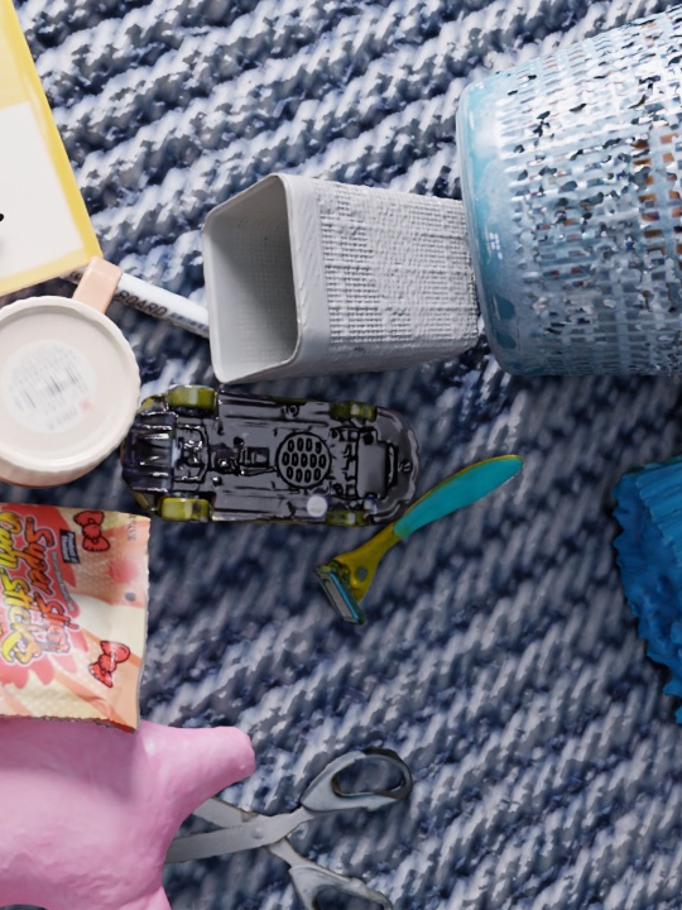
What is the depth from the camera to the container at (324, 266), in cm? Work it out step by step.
Edges: (203, 278), (474, 278)
Actual span across the line of sight ~ 13.8 cm
Apparent span = 474 - 203 = 271 px
Focal length ~ 1160 px
Depth = focal length * actual span / apparent span = 1160 * 13.8 / 271 = 59.1 cm
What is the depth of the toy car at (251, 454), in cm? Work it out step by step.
Edges: (120, 452), (418, 458)
Actual span across the line of sight ~ 15.6 cm
Apparent span = sqrt((418 - 120)**2 + (458 - 452)**2) = 298 px
Depth = focal length * actual span / apparent span = 1160 * 15.6 / 298 = 60.7 cm
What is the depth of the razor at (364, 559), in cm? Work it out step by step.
Edges: (328, 599), (522, 464)
Actual span across the line of sight ~ 12.9 cm
Apparent span = sqrt((522 - 328)**2 + (599 - 464)**2) = 236 px
Depth = focal length * actual span / apparent span = 1160 * 12.9 / 236 = 63.4 cm
